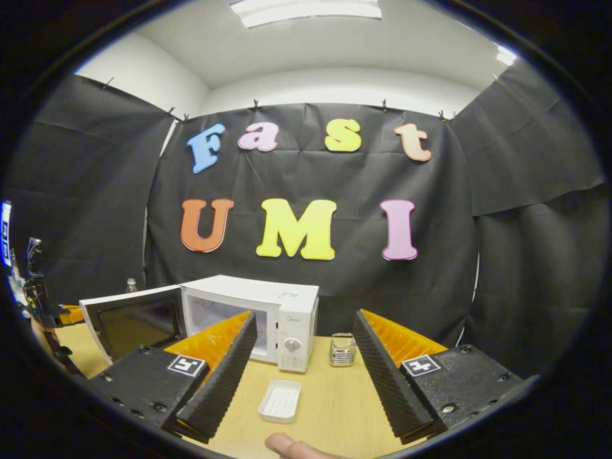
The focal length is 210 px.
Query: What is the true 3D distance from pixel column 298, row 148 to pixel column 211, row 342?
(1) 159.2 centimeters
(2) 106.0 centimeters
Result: 2
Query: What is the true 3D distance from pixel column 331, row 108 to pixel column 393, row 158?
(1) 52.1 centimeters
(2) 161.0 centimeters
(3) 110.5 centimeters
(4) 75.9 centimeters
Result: 1
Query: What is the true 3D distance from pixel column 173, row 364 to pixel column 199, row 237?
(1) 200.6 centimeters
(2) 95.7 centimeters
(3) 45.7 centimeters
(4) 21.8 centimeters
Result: 2
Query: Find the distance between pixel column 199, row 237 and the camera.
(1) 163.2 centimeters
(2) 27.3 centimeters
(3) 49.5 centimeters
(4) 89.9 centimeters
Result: 4
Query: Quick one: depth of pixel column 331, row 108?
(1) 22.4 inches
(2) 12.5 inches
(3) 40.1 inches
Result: 3
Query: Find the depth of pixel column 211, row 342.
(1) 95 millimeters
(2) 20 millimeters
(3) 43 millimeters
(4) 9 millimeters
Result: 1
